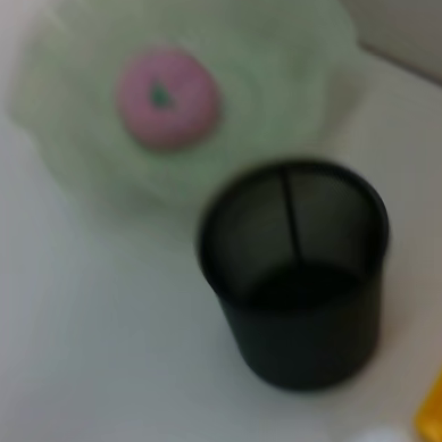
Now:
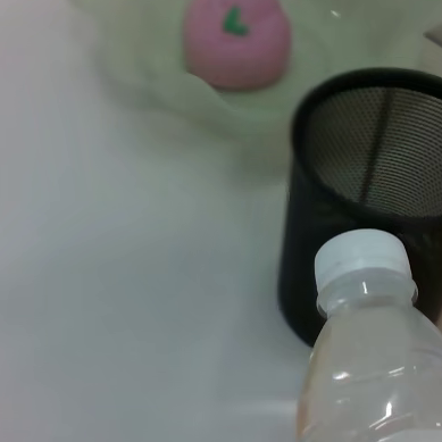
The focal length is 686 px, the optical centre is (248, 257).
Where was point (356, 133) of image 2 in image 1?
[267, 211]
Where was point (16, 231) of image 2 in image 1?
[8, 333]
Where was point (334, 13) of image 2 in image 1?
[258, 47]
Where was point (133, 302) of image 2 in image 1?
[116, 381]
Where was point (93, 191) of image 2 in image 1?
[67, 280]
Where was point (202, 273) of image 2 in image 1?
[171, 340]
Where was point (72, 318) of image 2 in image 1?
[66, 407]
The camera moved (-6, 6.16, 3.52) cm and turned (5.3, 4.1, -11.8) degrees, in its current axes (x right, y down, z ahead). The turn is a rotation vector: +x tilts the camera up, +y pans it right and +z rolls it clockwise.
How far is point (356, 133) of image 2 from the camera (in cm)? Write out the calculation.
Same point in image 1: (267, 211)
Lens distortion: small
Without the rotation = (267, 211) rotated by (-5.3, -4.1, 11.8) degrees = (221, 274)
Disparity in y = 274 - 133 = 141 px
Pixels from centre = 274 - 257 = 17 px
Depth = (focal length · move down - pixels from centre · move ahead) / disparity = (686 · 6.16 - 17 · 3.52) / 141 = (4225.76 - 59.84) / 141 = 4165.92 / 141 = 29.5 cm
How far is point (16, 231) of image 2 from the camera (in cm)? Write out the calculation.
Same point in image 1: (8, 333)
Lens distortion: small
Without the rotation = (8, 333) rotated by (-5.3, -4.1, 11.8) degrees = (-69, 343)
Disparity in y = 343 - 231 = 112 px
Pixels from centre = 343 - 257 = 86 px
Depth = (focal length · move down - pixels from centre · move ahead) / disparity = (686 · 6.16 - 86 · 3.52) / 112 = (4225.76 - 302.72) / 112 = 3923.04 / 112 = 35.0 cm
